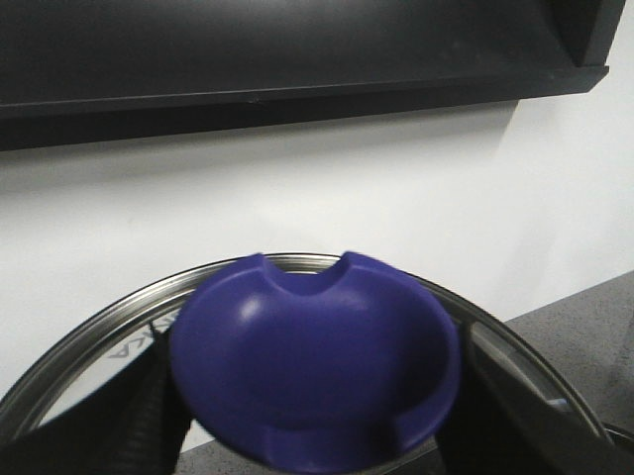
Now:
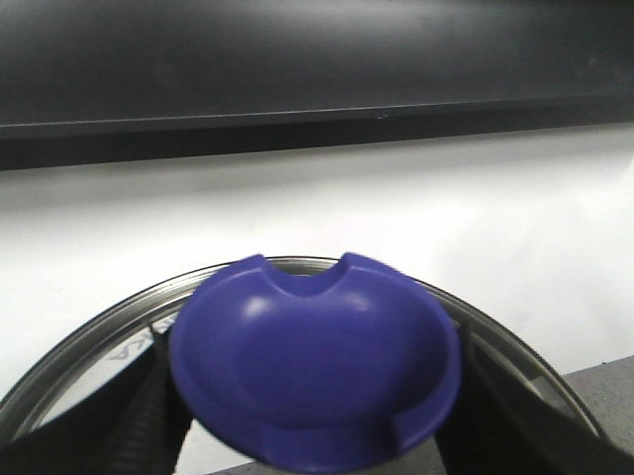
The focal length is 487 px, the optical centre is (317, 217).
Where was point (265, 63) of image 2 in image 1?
[121, 44]
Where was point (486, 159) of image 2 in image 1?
[369, 141]
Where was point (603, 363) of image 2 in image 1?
hidden
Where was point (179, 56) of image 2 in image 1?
[18, 36]
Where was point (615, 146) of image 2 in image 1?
[485, 126]
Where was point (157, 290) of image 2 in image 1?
moved
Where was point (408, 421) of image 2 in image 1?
on the gripper
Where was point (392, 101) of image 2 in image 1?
[264, 84]
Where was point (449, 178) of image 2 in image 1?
[334, 161]
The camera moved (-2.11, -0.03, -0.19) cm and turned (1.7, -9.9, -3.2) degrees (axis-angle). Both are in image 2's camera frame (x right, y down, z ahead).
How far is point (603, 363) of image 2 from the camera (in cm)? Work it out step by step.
Match in image 1: hidden, so can't triangulate
Estimated depth ≈ 56.3 cm
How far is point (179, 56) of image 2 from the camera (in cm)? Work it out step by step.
Match in image 1: (18, 36)
Lens distortion: small
Corrected for the turn = (18, 36) rotated by (-1.7, 9.9, 3.2) degrees = (135, 54)
Parallax in x = 135 − 179 = -44 px
Pixels from centre = 135 − 317 = -182 px
Depth = (focal length × move right − pixels from centre × move ahead) / parallax = (487 × (-2.11) − (-182) × (-0.19)) / (-44) = (-1027.57 − 34.58) / (-44) = -1062.15 / (-44) = 24.1 cm
